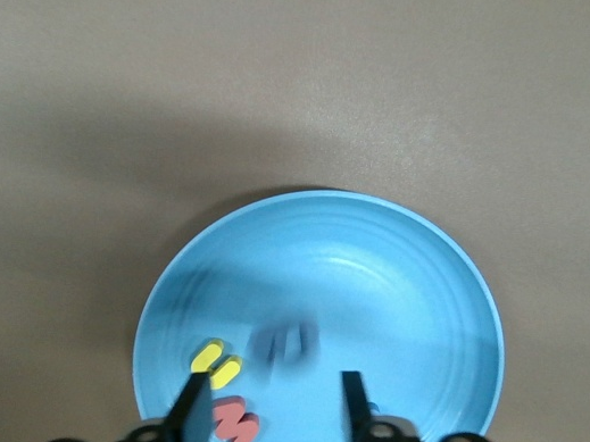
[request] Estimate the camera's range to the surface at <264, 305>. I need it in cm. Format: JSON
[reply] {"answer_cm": 24.3}
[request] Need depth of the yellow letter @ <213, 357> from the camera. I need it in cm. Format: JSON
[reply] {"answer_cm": 24.2}
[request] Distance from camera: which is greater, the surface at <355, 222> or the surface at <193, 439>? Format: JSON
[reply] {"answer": "surface at <355, 222>"}
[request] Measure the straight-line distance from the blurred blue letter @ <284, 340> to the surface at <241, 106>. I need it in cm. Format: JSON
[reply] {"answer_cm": 13.0}
